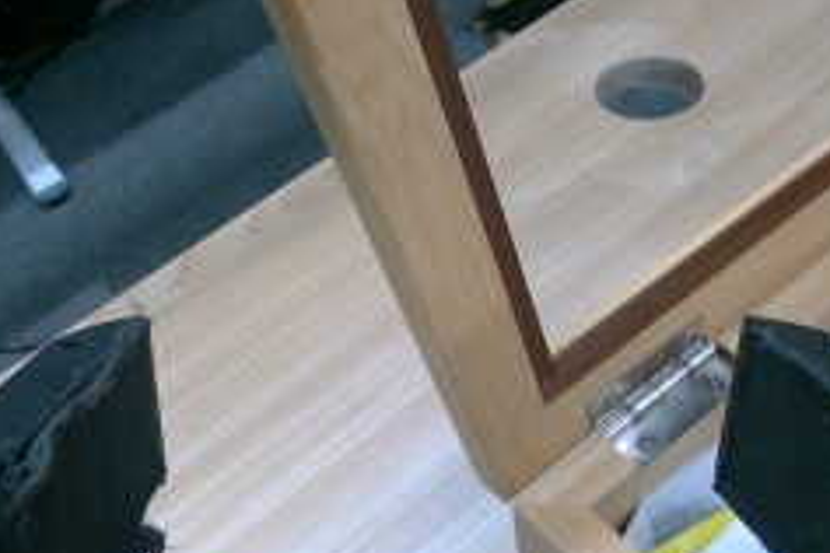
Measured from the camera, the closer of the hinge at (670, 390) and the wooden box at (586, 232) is the hinge.
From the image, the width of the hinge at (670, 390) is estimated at 2 cm.
